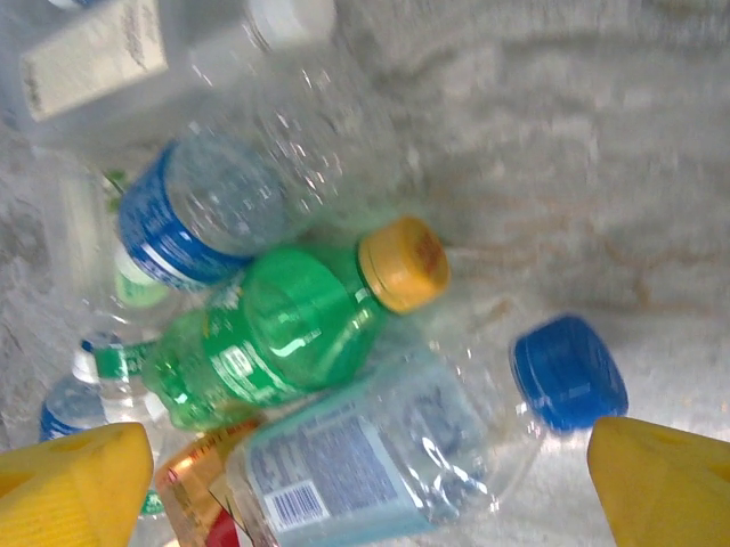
1. Select whichever is farther from the gripper's fingertips, the blue cap at (568,378) or the white label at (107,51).
(1) the blue cap (2) the white label
(2)
2. Is the Euclidean distance from the gripper fingertips to the green bottle greater than 170 mm?
(1) No (2) Yes
(1)
